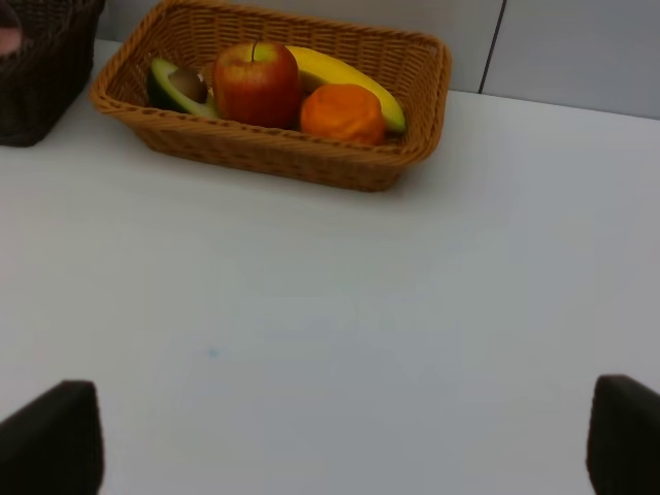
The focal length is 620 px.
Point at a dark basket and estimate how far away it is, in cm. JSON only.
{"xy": [44, 76], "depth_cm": 53.9}
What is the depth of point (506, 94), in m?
0.67
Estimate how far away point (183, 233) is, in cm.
51.5
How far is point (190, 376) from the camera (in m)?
0.42
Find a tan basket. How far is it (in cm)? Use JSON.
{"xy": [184, 31], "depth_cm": 63.0}
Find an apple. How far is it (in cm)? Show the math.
Position in the image: (258, 90)
Opposite edges: (212, 84), (300, 84)
Apparent size = 300 − 212 = 88 px
Physical size ≈ 7.7 cm
Depth = focal length × physical size / apparent size = 620 × 7.7 / 88 = 54.2 cm
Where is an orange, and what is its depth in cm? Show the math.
Position in the image: (342, 112)
Opposite edges: (303, 105), (383, 118)
Apparent size = √((383 − 303)² + (118 − 105)²) = 81 px
Physical size ≈ 7.0 cm
Depth = focal length × physical size / apparent size = 620 × 7.0 / 81 = 53.6 cm
